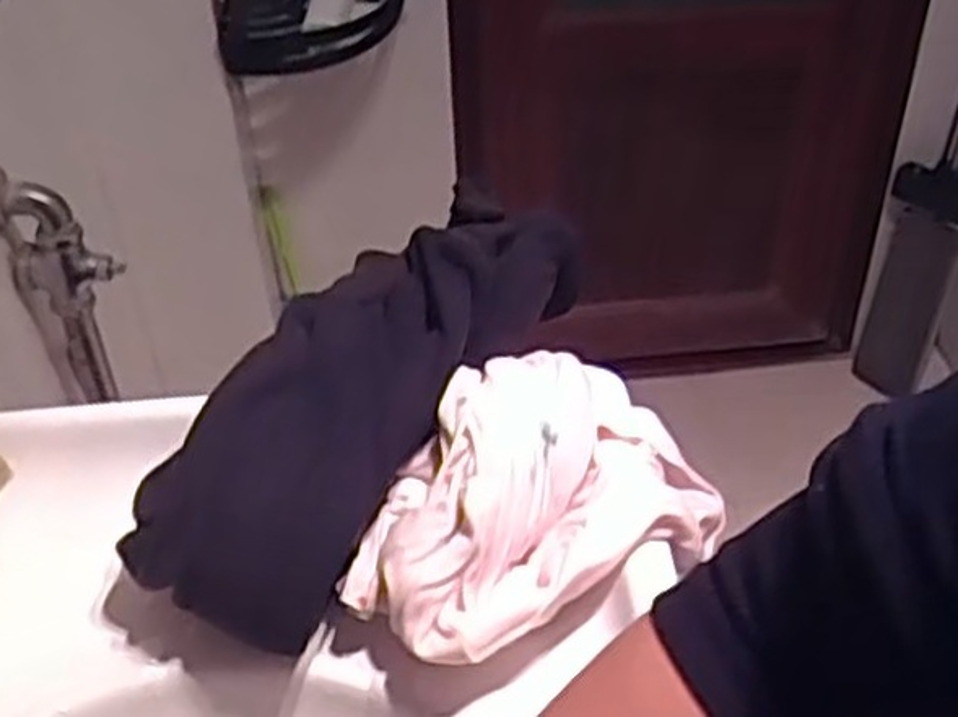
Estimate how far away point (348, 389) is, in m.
0.527
